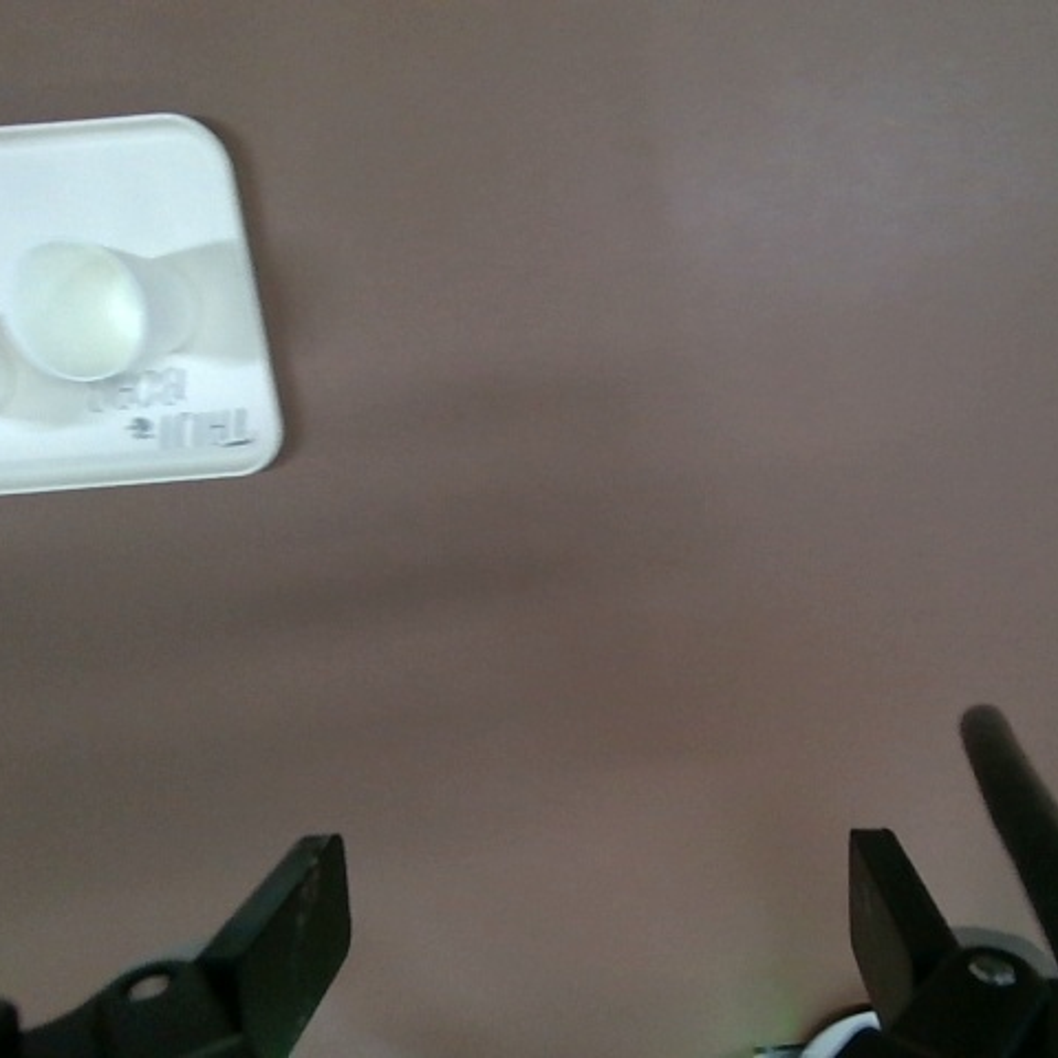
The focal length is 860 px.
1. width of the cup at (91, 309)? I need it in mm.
Approximately 82 millimetres
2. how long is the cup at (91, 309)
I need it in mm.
Approximately 121 millimetres
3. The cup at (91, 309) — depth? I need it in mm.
Approximately 542 millimetres
